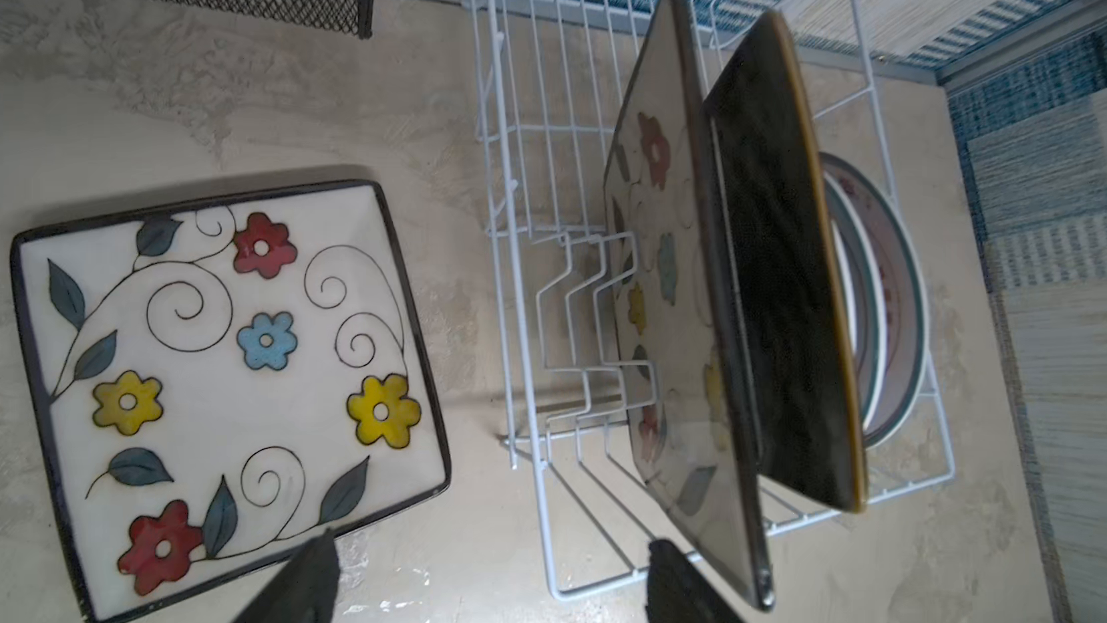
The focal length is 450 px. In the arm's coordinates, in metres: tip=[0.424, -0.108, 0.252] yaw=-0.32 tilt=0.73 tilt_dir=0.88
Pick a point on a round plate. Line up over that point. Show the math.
Round plate: pixel (887, 234)
Spot straight below the gripper: (383, 459)
Gap right in the image: about 0.239 m
Gap up in the image: about 0.113 m
Image right, in the arm's axes = (cos(yaw), sin(yaw)) = (cos(-0.32), sin(-0.32)) = (0.949, -0.315)
Image up, in the arm's axes = (-sin(yaw), cos(yaw)) = (0.315, 0.949)
Move = gap right * image right + gap up * image up = 0.239 * (0.949, -0.315) + 0.113 * (0.315, 0.949) = (0.262, 0.032) m
New position = tip + move = (0.424, -0.108) + (0.262, 0.032) = (0.686, -0.076) m
Length of the move = sqrt(0.262^2 + 0.032^2) = 0.264 m
Already lined up (within 0.02 m)? 0.264 >= 0.02, so no
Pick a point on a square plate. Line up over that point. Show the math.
Square plate: pixel (228, 371)
Spot straight below the gripper: (383, 459)
Gap right in the image: about -0.097 m
Gap up in the image: about 0.053 m
Image right, in the arm's axes = (cos(yaw), sin(yaw)) = (cos(-0.32), sin(-0.32)) = (0.949, -0.315)
Image up, in the arm's axes = (-sin(yaw), cos(yaw)) = (0.315, 0.949)
Move = gap right * image right + gap up * image up = -0.097 * (0.949, -0.315) + 0.053 * (0.315, 0.949) = (-0.075, 0.081) m
New position = tip + move = (0.424, -0.108) + (-0.075, 0.081) = (0.349, -0.027) m
Length of the move = sqrt((-0.075)^2 + 0.081^2) = 0.110 m
Already lined up (within 0.02 m)? 0.110 >= 0.02, so no
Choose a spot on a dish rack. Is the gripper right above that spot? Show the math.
Dish rack: pixel (566, 341)
Spot straight below the gripper: (383, 459)
Gap right in the image: about 0.145 m
Gap up in the image: about 0.082 m
Image right, in the arm's axes = (cos(yaw), sin(yaw)) = (cos(-0.32), sin(-0.32)) = (0.949, -0.315)
Image up, in the arm's axes = (-sin(yaw), cos(yaw)) = (0.315, 0.949)
Move = gap right * image right + gap up * image up = 0.145 * (0.949, -0.315) + 0.082 * (0.315, 0.949) = (0.163, 0.032) m
New position = tip + move = (0.424, -0.108) + (0.163, 0.032) = (0.587, -0.076) m
Length of the move = sqrt(0.163^2 + 0.032^2) = 0.166 m
Lined up (within 0.02 m)? 0.166 >= 0.02, so no
